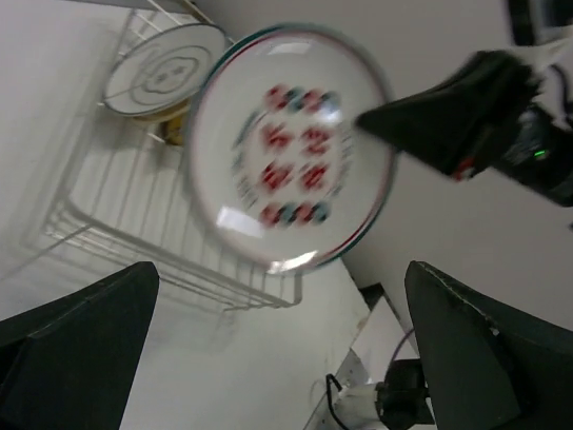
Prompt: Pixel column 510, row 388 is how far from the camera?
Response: Roughly 7cm from the viewpoint.

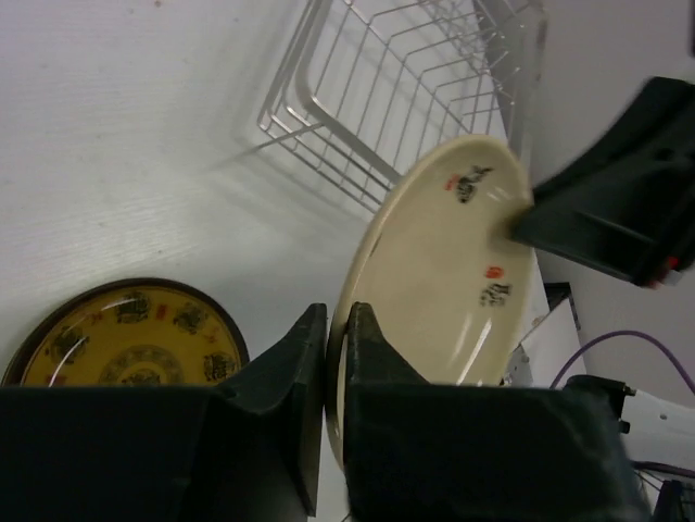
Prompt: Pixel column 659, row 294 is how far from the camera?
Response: Roughly 69cm from the viewpoint.

